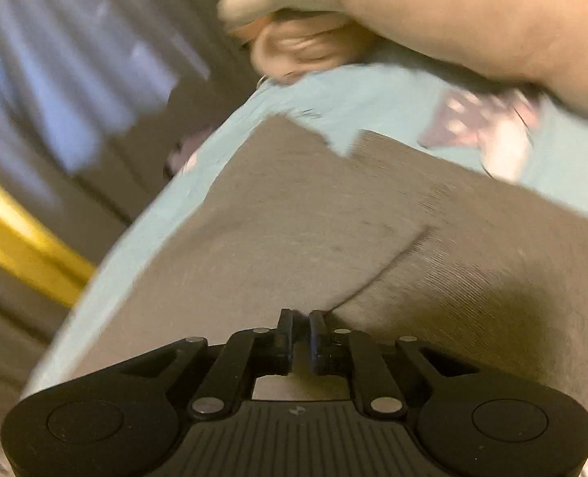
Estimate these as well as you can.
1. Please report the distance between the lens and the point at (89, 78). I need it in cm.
75.7 centimeters.
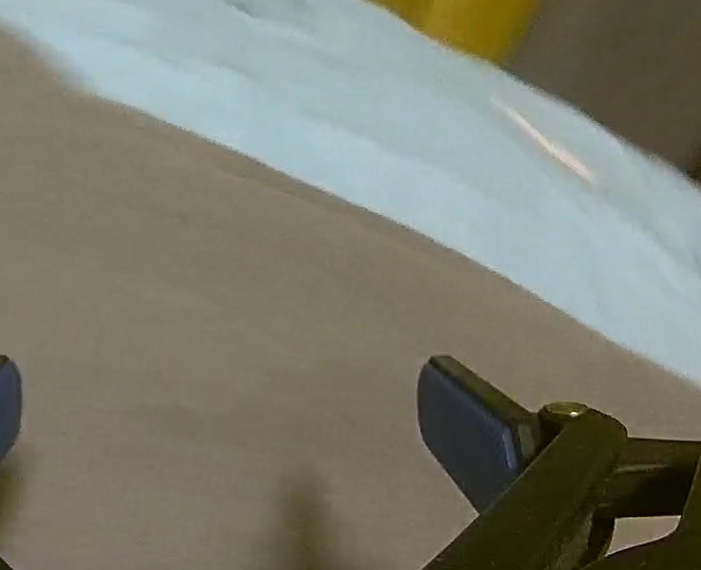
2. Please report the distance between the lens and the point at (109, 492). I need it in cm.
19.9 centimeters.
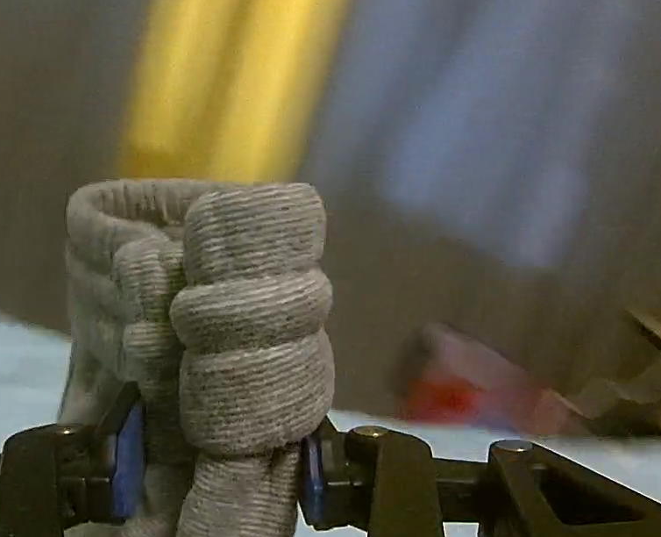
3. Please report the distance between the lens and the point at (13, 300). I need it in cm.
109.0 centimeters.
